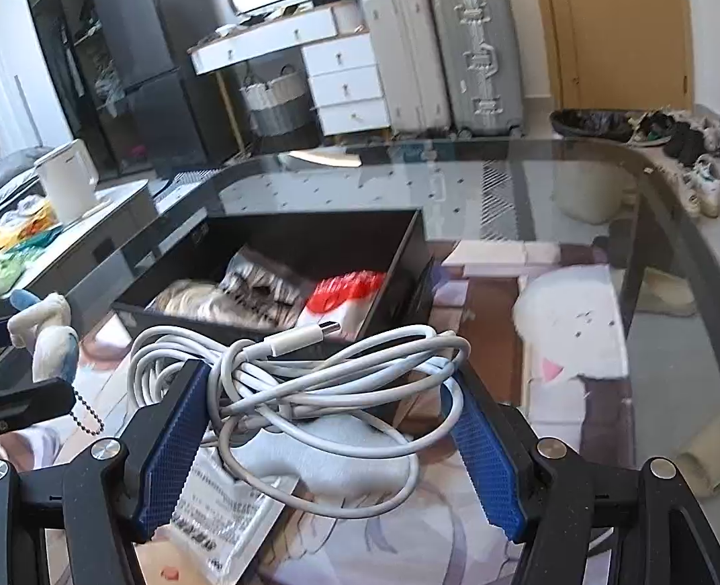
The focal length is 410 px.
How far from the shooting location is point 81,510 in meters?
0.05

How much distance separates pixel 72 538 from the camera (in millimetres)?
46

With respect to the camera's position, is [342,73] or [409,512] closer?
[409,512]

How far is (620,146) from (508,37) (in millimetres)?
1584

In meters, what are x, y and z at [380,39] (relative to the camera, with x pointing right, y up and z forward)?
(0.125, 1.270, 1.808)

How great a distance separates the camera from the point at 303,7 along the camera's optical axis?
6.444 feet

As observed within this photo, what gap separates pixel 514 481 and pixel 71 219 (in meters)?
1.45

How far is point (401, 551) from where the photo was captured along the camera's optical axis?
0.582ft

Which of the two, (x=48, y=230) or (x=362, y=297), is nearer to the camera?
(x=362, y=297)

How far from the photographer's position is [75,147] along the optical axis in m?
1.06

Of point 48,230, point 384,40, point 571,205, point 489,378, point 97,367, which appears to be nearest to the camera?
point 489,378

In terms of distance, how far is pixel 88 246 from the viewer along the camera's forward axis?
99.5cm

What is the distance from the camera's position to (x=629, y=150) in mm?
501

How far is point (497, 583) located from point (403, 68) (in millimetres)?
2165

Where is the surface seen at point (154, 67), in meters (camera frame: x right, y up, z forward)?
(-1.292, 1.426, 2.104)

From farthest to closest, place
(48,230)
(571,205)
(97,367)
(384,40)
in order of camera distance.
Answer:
(384,40), (48,230), (571,205), (97,367)

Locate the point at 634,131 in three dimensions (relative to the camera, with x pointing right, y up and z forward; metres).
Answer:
(0.862, 0.474, 0.998)

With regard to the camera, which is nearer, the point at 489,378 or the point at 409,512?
the point at 409,512

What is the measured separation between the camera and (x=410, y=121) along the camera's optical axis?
2.08 metres

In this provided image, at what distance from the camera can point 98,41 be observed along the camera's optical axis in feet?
6.83

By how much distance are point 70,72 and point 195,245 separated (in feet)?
10.79

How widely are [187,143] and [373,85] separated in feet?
4.24

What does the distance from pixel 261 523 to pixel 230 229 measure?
244 millimetres
